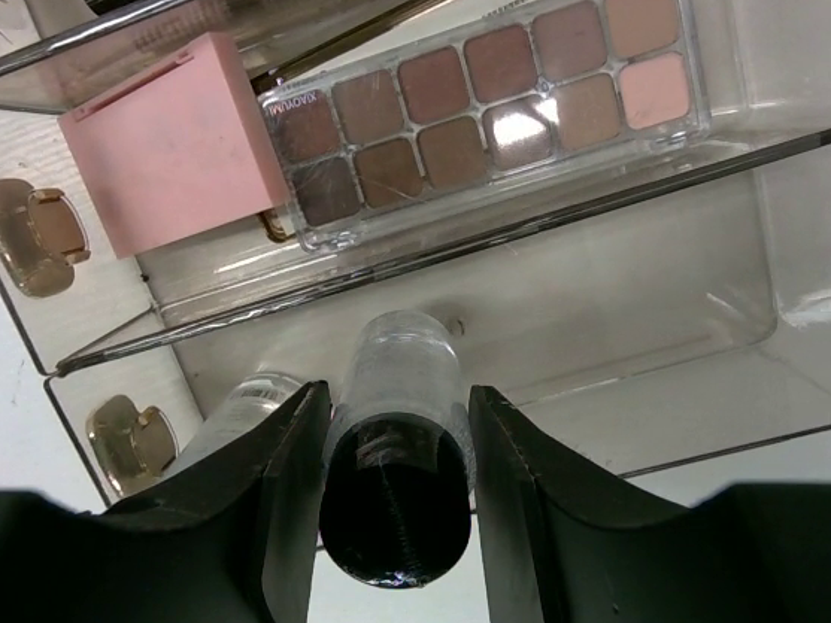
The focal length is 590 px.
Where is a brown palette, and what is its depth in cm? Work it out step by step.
Pixel: (485, 102)
Edges: (285, 167), (689, 45)
Span in the image = √((689 - 285)² + (167 - 45)²) = 422 px
Physical span ≈ 12.5 cm
Depth = focal length × physical span / span in the image = 590 × 12.5 / 422 = 17.5 cm
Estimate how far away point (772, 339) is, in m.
0.212
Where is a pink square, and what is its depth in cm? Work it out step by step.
Pixel: (172, 146)
Edges: (142, 72), (205, 230)
Span in the image = √((205 - 142)² + (230 - 72)²) = 170 px
Physical span ≈ 4.9 cm
Depth = focal length × physical span / span in the image = 590 × 4.9 / 170 = 17.0 cm
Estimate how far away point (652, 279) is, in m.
0.209
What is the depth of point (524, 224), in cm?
14.9
